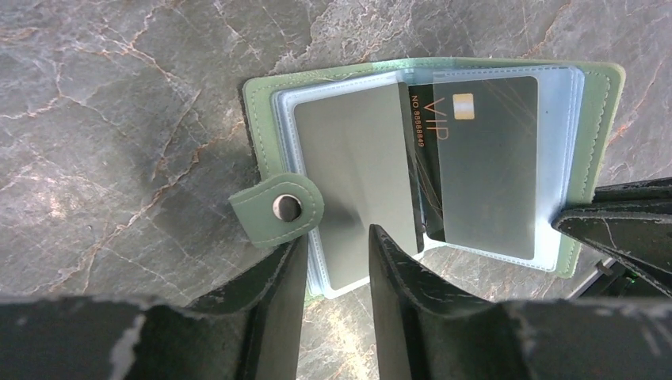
**Getting the sage-green folding card holder at (269, 231) to the black card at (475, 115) means moving it which way on screen, right or left?**
right

**Would you say the black card is narrower than 0.03 m?**
no

**For the black card to reach the sage-green folding card holder at (269, 231), which vertical direction in the image does it need to move?**
down

